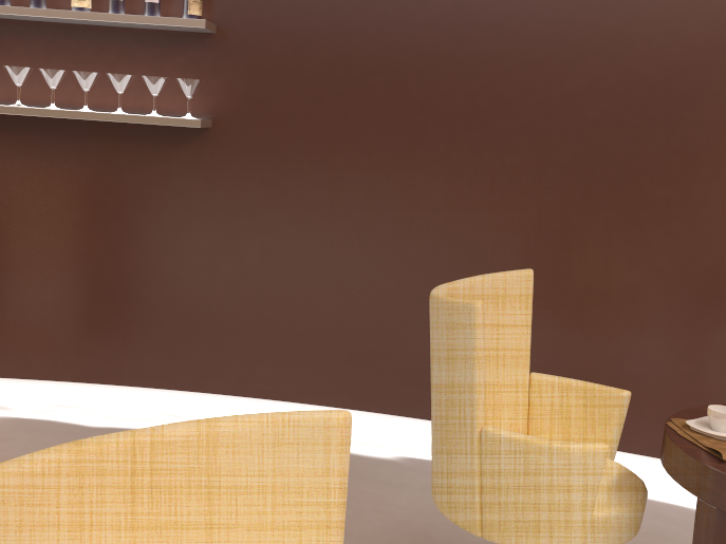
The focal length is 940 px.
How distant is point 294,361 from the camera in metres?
4.45

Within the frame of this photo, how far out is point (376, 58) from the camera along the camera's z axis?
418 centimetres

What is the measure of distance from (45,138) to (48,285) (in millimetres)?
696

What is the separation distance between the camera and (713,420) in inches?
103

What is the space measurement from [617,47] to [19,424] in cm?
307

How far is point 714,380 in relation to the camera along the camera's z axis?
402cm

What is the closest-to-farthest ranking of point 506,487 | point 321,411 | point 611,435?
point 321,411 → point 506,487 → point 611,435

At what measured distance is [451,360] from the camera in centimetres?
258

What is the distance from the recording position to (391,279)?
14.2 feet

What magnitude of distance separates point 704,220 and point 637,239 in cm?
27

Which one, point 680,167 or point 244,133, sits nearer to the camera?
point 680,167

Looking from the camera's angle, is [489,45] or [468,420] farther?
[489,45]

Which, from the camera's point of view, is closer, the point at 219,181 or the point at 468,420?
the point at 468,420

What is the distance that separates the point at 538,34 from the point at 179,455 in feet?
10.1

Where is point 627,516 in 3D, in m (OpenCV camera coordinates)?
(0.73, 0.68, 2.62)

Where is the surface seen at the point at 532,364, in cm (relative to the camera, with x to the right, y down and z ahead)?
(76, 42, 424)

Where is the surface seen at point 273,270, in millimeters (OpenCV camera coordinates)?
(-423, -5, 4390)

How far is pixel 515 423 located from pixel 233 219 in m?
1.83

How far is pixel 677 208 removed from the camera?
3.98 meters

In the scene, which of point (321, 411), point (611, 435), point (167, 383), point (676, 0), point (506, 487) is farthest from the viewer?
point (167, 383)

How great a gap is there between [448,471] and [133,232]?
2.30m

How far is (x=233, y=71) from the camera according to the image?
14.0ft

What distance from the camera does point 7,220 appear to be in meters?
4.35
